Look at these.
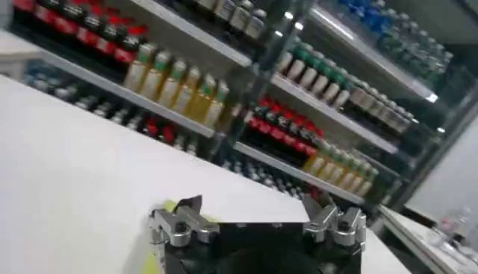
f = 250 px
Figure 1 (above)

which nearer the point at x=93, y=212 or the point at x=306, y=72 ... point at x=93, y=212
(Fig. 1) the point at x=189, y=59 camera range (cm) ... 130.8
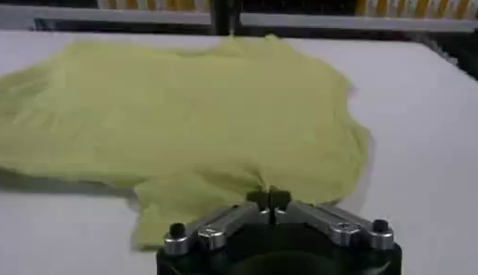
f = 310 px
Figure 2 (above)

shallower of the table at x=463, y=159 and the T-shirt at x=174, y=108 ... table
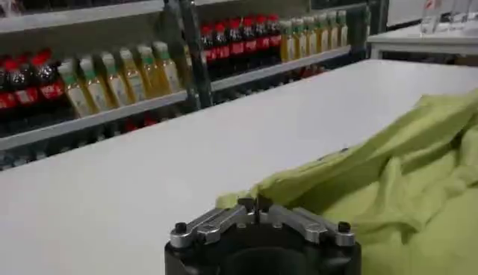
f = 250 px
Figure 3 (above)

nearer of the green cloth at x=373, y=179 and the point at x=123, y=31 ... green cloth at x=373, y=179
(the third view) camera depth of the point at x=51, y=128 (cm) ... 88.8
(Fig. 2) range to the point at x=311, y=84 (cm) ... 46.6
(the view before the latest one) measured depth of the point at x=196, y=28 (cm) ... 132.8
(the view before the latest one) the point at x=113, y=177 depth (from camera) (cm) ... 29.6
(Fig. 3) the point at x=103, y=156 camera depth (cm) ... 46.5
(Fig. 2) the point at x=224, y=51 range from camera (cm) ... 58.6
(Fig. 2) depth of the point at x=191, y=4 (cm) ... 114.4
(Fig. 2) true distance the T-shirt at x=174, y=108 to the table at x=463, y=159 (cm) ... 35.5
